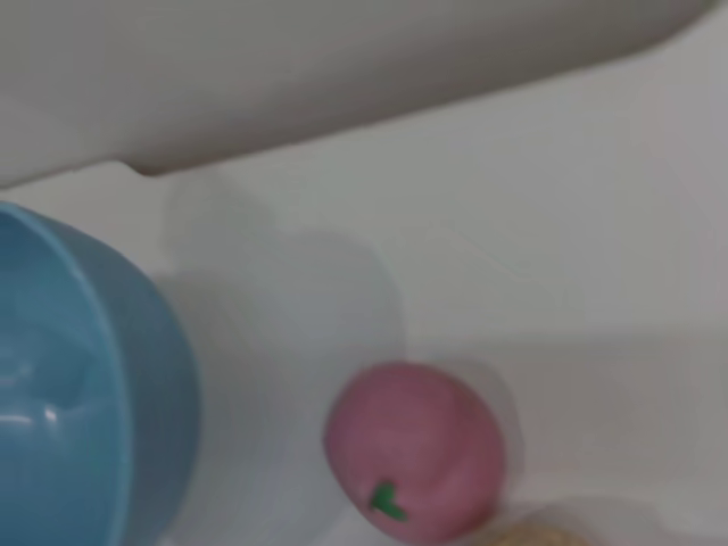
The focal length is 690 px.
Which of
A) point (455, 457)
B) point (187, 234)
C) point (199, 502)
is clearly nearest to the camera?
point (455, 457)

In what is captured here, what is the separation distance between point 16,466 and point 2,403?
0.100ft

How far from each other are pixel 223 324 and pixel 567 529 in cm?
20.0

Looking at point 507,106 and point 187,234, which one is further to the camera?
point 187,234

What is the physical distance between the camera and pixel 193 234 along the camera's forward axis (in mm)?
405

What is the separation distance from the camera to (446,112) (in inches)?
13.42

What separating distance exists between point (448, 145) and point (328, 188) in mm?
70

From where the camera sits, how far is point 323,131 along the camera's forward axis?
421 mm

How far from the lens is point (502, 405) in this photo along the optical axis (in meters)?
0.26

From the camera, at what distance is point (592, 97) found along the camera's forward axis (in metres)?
0.30

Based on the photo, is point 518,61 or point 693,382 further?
point 518,61

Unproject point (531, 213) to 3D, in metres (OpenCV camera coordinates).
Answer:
(0.068, -0.026, 0.292)

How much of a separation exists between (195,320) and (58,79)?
0.17 metres

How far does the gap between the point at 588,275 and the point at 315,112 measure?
0.20 metres

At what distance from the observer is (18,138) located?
47.2 cm

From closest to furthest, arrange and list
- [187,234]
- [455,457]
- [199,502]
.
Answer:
[455,457] → [199,502] → [187,234]

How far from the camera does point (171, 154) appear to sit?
46.7 centimetres

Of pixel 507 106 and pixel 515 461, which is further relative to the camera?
pixel 507 106

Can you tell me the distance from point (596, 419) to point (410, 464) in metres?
0.07

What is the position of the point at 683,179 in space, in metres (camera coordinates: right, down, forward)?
(0.118, -0.036, 0.263)

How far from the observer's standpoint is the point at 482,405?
0.26 m

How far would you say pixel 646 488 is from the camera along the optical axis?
0.23 metres

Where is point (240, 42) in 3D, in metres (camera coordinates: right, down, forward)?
(-0.067, -0.119, 0.356)
